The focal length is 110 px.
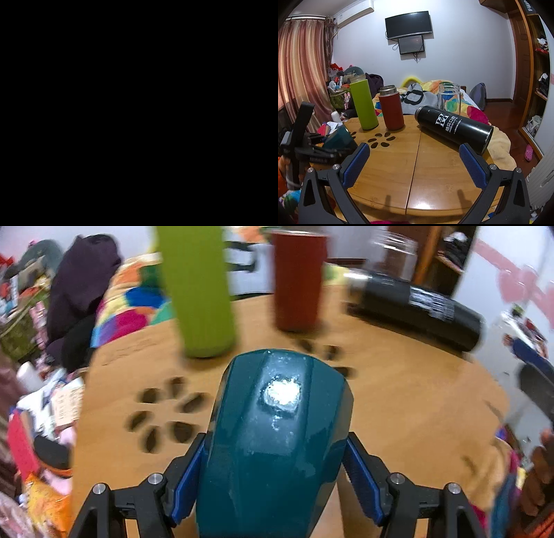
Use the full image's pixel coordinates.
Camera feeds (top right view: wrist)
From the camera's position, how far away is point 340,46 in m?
1.52

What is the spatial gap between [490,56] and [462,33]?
669 mm

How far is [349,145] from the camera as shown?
0.635 ft

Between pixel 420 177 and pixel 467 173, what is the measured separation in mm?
86

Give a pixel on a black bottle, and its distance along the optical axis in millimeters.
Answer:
(454,127), 204 millimeters

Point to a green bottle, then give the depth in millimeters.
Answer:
(363, 105), 309 millimeters

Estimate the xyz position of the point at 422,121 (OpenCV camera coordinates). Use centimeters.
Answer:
(2.4, 2.0, 28.1)

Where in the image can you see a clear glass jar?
[448,100]

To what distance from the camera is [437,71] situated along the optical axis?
1664 millimetres

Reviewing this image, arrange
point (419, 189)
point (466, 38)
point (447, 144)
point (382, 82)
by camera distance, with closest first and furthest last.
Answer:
point (419, 189) < point (447, 144) < point (382, 82) < point (466, 38)

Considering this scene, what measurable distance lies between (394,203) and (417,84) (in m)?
0.70

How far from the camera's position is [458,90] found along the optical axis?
27.0 cm

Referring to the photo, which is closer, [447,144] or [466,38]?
[447,144]

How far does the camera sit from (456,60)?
1.52 metres

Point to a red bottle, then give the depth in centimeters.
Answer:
(391, 110), 29.4 centimeters

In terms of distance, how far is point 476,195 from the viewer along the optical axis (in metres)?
0.11

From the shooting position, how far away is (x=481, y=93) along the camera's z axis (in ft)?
4.80

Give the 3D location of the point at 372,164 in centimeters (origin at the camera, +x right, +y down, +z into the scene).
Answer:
(-8.7, 10.6, 19.8)

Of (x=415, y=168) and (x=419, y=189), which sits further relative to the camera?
(x=415, y=168)

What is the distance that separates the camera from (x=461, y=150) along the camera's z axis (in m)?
0.10

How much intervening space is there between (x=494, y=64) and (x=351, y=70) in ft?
8.95
